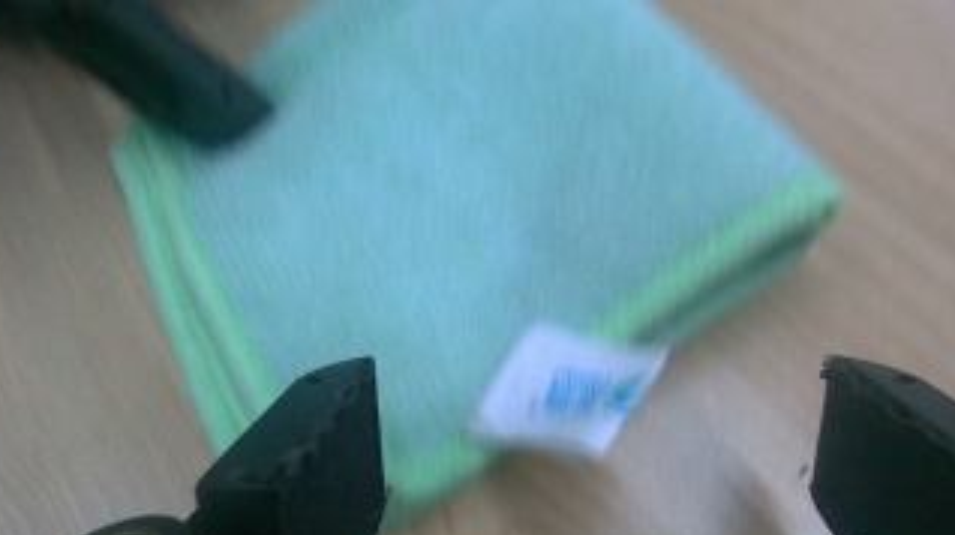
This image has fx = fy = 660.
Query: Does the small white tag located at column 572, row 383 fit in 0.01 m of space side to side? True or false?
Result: False
